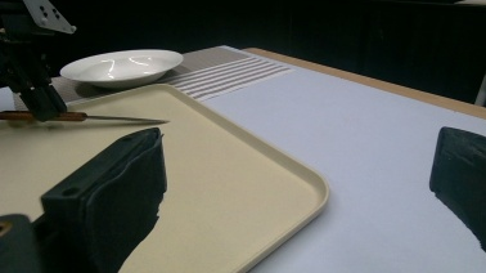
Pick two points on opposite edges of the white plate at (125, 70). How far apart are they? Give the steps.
Real span ≈ 19.0 cm
Edge pixels: (61, 69), (167, 69)
Span in pixels = 167 - 61 = 106 px
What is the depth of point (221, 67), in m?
0.606
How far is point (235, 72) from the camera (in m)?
0.576
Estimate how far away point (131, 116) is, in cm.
39.5
